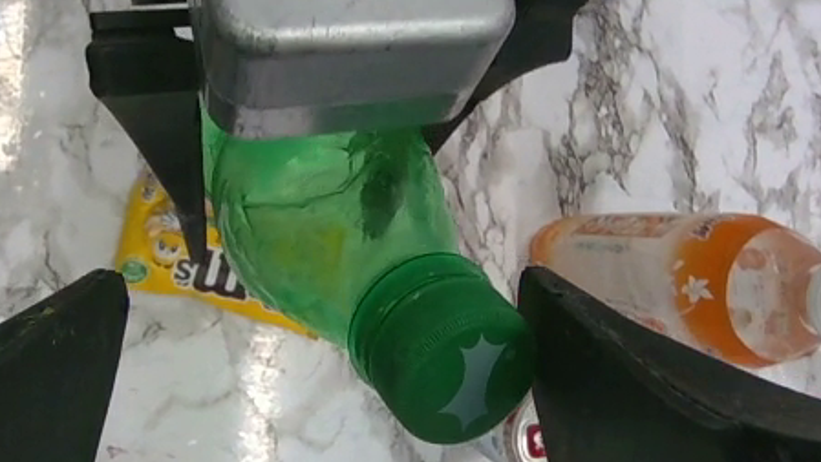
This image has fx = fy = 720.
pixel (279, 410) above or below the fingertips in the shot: below
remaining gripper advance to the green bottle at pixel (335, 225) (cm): 1.1
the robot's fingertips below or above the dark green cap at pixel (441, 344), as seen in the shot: above
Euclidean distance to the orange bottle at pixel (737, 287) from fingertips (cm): 21.4
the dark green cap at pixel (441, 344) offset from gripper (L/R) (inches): right: 0.9
